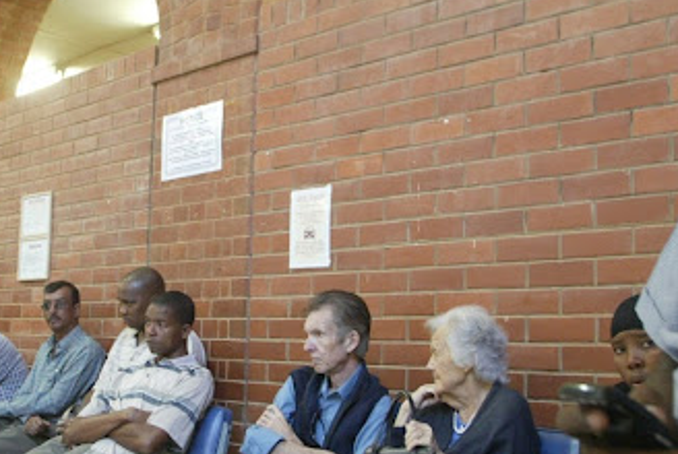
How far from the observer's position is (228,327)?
4.21 metres

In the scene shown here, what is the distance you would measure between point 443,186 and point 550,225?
0.47m

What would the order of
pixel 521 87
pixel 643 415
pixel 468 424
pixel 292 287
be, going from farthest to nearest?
pixel 292 287 → pixel 521 87 → pixel 468 424 → pixel 643 415

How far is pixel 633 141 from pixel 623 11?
428 millimetres

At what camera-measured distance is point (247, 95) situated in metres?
4.31

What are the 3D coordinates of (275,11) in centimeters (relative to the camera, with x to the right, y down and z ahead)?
(-29, -98, 423)

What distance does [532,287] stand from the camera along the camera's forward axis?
126 inches

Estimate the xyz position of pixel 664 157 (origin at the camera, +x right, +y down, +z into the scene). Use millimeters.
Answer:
(971, -208, 2948)

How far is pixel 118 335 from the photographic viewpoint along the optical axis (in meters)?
4.69

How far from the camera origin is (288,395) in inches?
132

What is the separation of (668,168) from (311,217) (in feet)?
4.90

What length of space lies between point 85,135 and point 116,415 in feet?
7.64

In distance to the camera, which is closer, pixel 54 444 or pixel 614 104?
pixel 614 104

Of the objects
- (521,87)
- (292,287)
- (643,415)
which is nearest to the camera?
(643,415)

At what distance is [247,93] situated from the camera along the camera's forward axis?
4315 mm

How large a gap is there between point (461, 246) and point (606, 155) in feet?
1.98

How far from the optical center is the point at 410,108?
3.64 meters

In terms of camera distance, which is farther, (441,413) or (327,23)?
(327,23)

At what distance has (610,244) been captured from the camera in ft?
9.92

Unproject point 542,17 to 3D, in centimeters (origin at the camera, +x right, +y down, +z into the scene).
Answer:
(68, -72, 330)

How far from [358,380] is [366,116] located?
113 centimetres

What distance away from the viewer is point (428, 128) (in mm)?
3564
